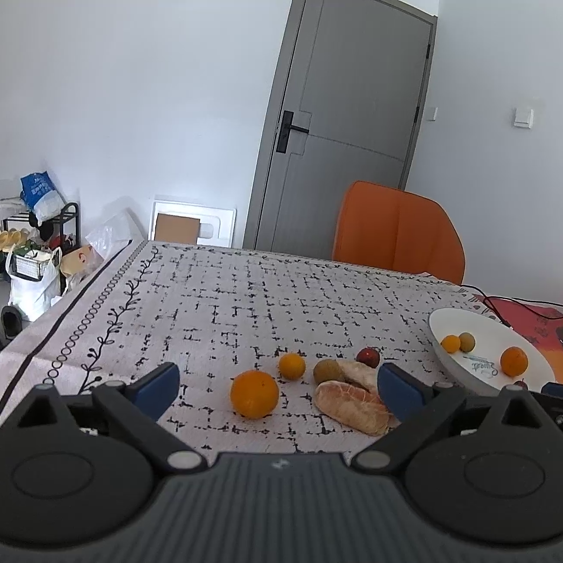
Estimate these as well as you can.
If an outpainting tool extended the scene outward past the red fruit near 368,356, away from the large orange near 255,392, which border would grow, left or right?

right

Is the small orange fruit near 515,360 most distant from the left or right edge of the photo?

left

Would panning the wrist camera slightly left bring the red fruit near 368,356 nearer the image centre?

no

